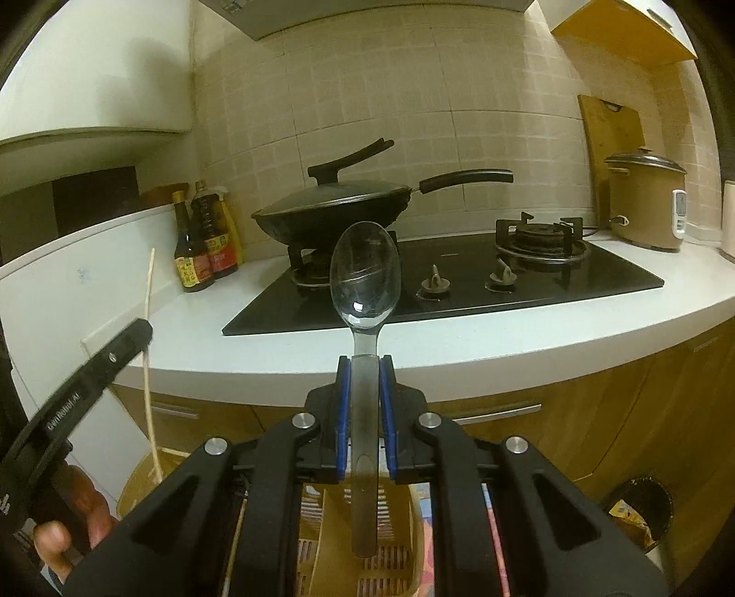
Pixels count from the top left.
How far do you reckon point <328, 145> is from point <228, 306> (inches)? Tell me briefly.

Somewhere around 20.6 inches.

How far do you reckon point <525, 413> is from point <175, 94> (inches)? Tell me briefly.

Somewhere around 46.1 inches.

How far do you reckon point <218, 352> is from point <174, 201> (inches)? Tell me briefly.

Somewhere around 19.9 inches.

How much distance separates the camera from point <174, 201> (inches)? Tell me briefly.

Depth: 22.8 inches.

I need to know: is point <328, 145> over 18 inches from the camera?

Yes.

